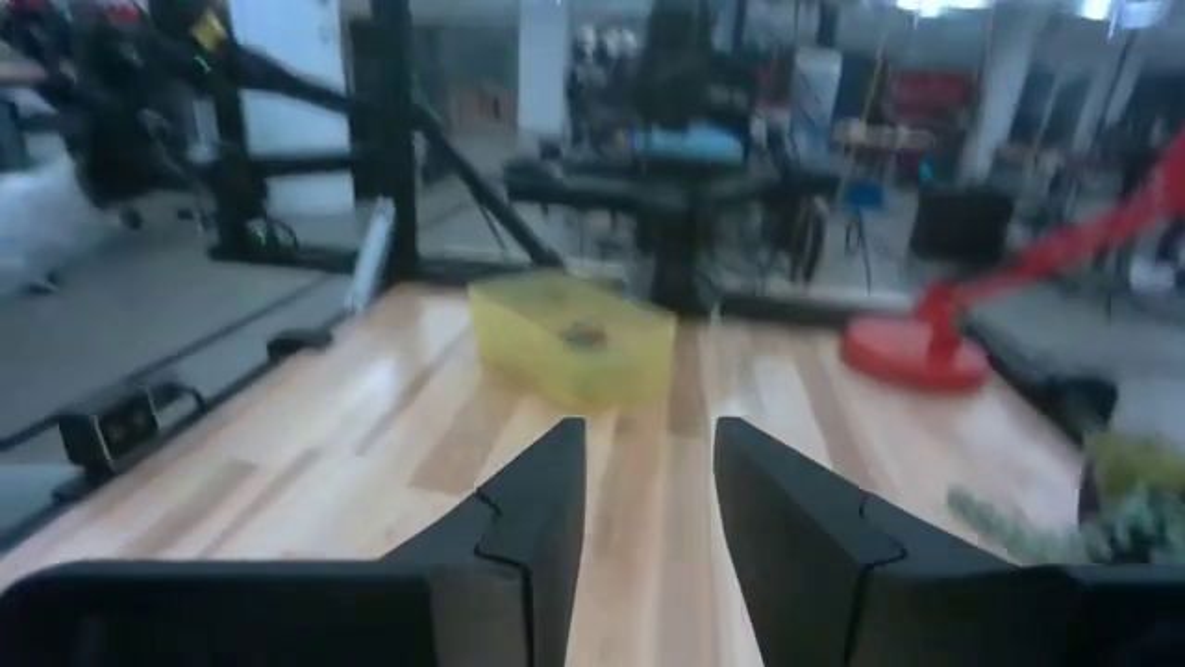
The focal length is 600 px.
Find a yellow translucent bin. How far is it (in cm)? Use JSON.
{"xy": [532, 330], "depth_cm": 52.3}
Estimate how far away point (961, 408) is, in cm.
58.2
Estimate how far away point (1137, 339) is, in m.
3.282
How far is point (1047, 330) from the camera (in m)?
3.339
